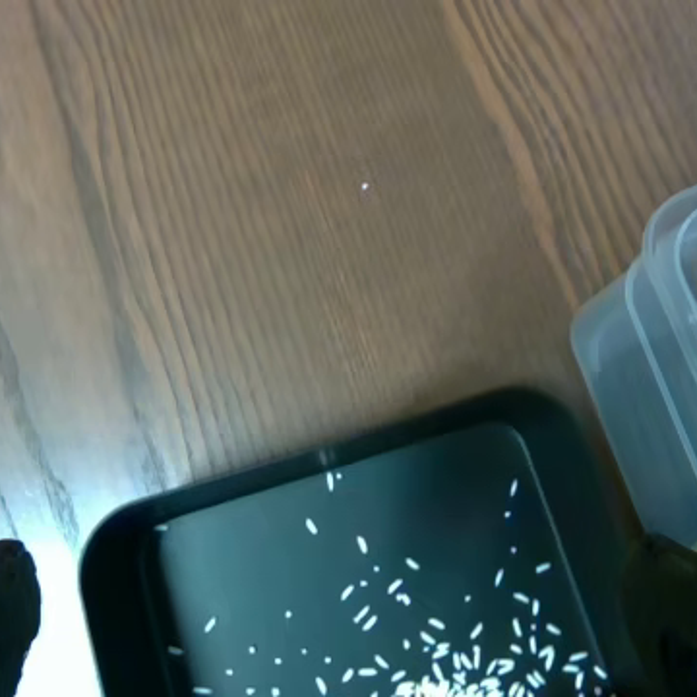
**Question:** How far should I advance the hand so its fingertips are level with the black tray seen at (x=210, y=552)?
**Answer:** 0.124 m

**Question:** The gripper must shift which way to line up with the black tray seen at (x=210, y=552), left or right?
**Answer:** Left

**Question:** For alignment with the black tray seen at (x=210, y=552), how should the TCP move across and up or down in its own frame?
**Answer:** Left by 0.046 m, then down by 0.115 m

